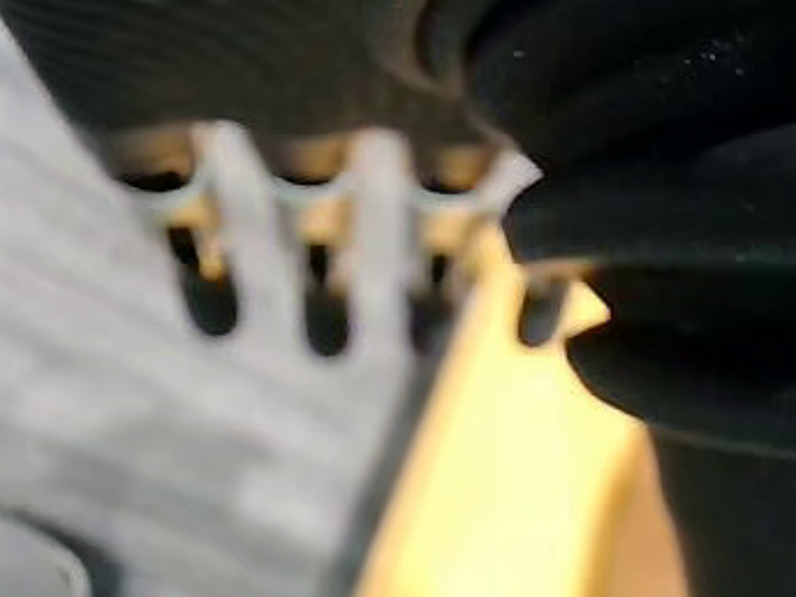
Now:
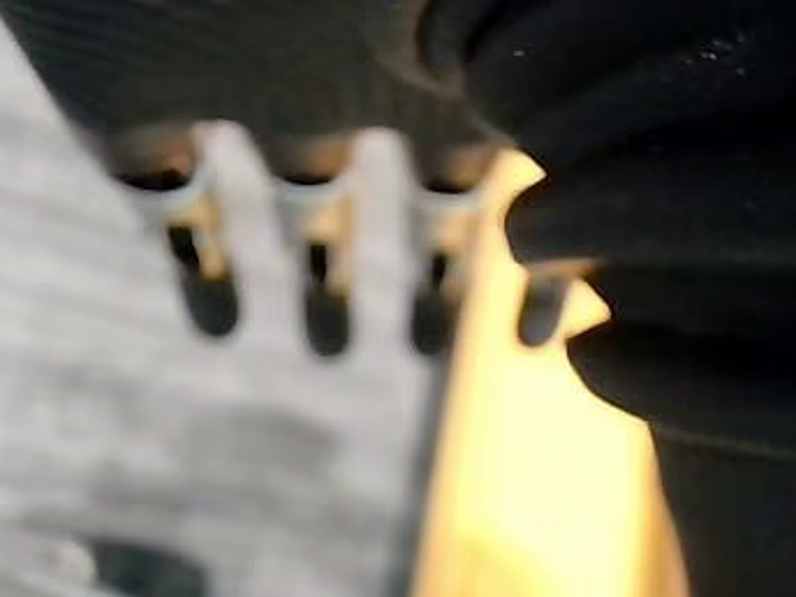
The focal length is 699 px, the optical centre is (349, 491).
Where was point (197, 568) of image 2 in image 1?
[116, 566]
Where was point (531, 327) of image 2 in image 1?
on the gripper
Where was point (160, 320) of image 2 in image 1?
[137, 308]
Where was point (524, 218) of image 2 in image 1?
on the gripper
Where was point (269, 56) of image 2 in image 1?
on the gripper
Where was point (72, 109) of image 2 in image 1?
on the gripper
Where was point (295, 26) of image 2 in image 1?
on the gripper
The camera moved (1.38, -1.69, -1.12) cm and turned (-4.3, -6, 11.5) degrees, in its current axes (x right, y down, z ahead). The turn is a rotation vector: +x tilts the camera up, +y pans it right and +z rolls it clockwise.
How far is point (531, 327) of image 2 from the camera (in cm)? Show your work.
In image 1: it moves with the camera, so can't triangulate
Depth by eye ≈ 13.4 cm
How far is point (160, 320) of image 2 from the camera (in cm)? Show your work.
In image 1: (137, 308)
Lens distortion: small
With the camera's turn undone = (137, 308) rotated by (4.3, 6, -11.5) degrees = (174, 296)
Disparity in y = 296 - 320 = -24 px
Pixels from centre = 296 - 491 = -195 px
Depth = (focal length · move down - pixels from centre · move ahead) / disparity = (699 · (-1.69) - (-195) · (-1.12)) / (-24) = (-1181.31 - 218.4) / (-24) = -1399.71 / (-24) = 58.3 cm
